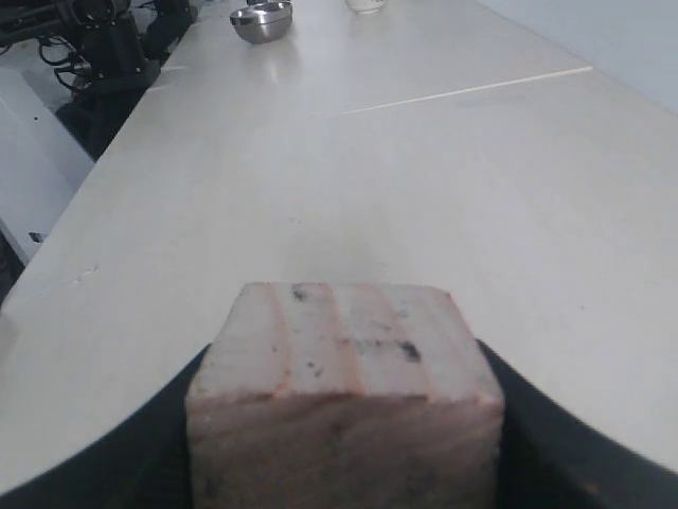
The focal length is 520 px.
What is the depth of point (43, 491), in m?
0.07
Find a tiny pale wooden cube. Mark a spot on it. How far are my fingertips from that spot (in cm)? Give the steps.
Where the fingertips would meet: pixel (344, 380), depth ≈ 12.0 cm
Tiny pale wooden cube: pixel (340, 397), depth ≈ 7.9 cm
Forward = object depth - fingertip depth = 7.9 - 12.0 = -4.1 cm
Right of the fingertips ≈ -0.1 cm
Down from the fingertips ≈ -0.9 cm
Straight-line distance = sqrt(forward^2 + right^2 + down^2) = sqrt((-4.1)^2 + (-0.1)^2 + (-0.9)^2) = 4.2 cm
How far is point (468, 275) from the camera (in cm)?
41.3
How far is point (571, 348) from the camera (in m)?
0.34
